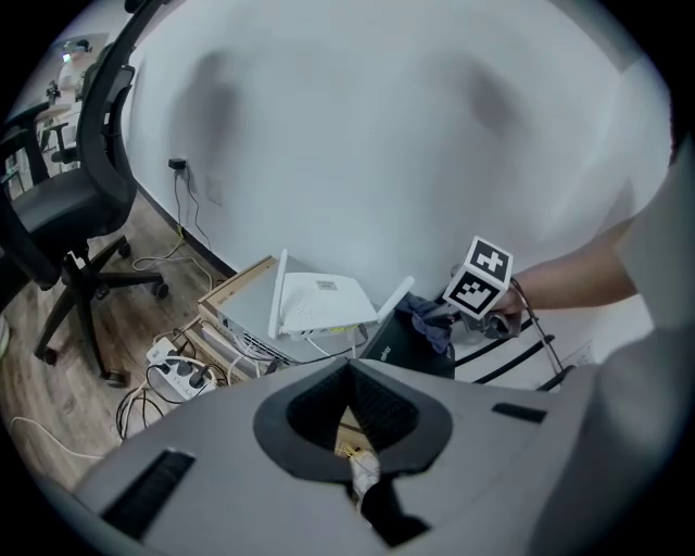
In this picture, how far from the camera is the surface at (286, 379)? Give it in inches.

3.0 inches

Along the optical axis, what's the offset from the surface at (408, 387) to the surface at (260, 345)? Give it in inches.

6.2 inches

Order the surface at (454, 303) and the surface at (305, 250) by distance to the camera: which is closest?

the surface at (454, 303)

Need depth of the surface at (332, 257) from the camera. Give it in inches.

17.0 inches

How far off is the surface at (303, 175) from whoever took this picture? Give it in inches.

13.3 inches

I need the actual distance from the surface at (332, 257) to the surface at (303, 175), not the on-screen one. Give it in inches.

8.5 inches

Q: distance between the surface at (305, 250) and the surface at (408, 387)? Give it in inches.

16.7 inches

